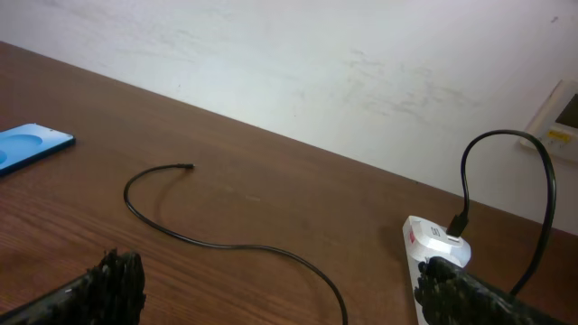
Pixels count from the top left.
Q1. Looking at this photo, what's the depth of point 345,76?
A1. roughly 0.567 m

Q2. Of point 438,286 and point 265,77, which one is farther from the camera?
A2. point 265,77

Q3. Check which of point 361,18 and point 283,103 is farther from the camera.
A3. point 283,103

Q4. What is the distance between the camera and point 537,225?
A4. roughly 0.599 m

Q5. Estimate the camera's range to point 511,32.
A5. roughly 0.482 m

Q6. Next, the distance between point 361,18 and point 511,32.
A6. roughly 0.247 m

